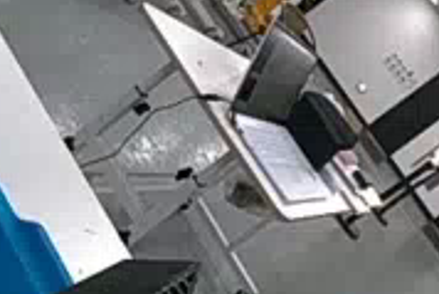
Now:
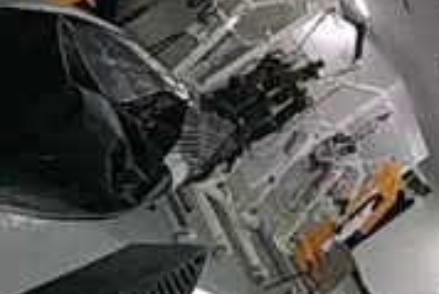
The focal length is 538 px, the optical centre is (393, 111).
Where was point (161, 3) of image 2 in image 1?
out of view
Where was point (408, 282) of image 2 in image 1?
[357, 47]
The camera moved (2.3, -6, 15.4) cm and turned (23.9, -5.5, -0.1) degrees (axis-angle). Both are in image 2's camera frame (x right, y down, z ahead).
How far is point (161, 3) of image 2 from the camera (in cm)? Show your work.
Match in image 1: out of view, so can't triangulate
Depth by eye ~ 466.6 cm
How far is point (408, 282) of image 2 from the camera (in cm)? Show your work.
Match in image 1: (357, 47)
Lens distortion: small
With the camera's turn undone = (357, 47) rotated by (-23.9, 5.5, 0.1) degrees = (409, 277)
Disparity in y = 277 - 282 = -5 px, too small to triangulate
Depth by eye ~ 856.7 cm
